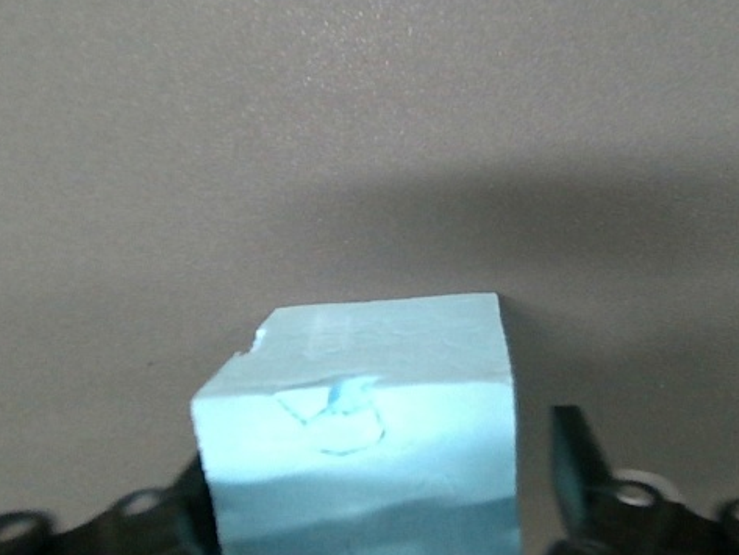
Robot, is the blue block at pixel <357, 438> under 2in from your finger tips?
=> No.
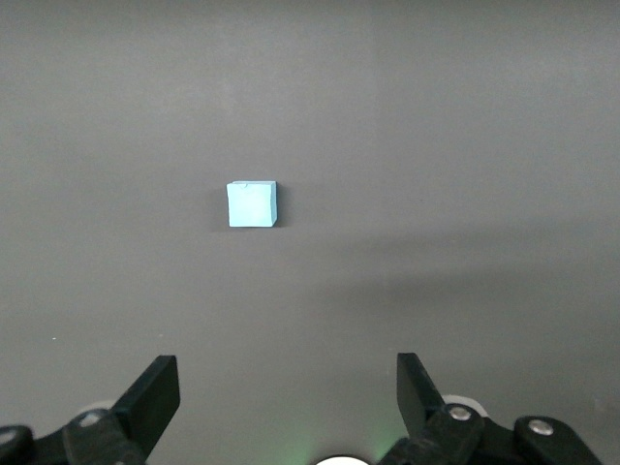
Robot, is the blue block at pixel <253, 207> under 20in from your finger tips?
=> Yes.
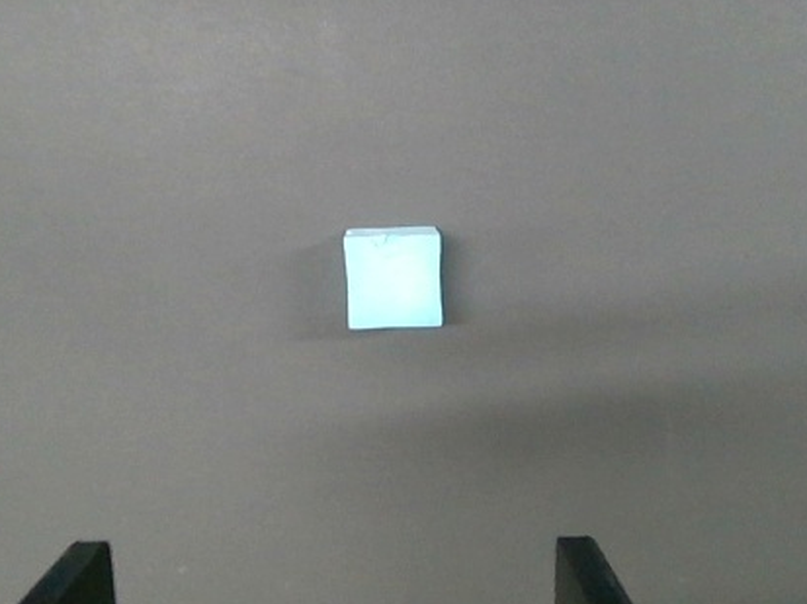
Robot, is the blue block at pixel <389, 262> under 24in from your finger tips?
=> Yes.
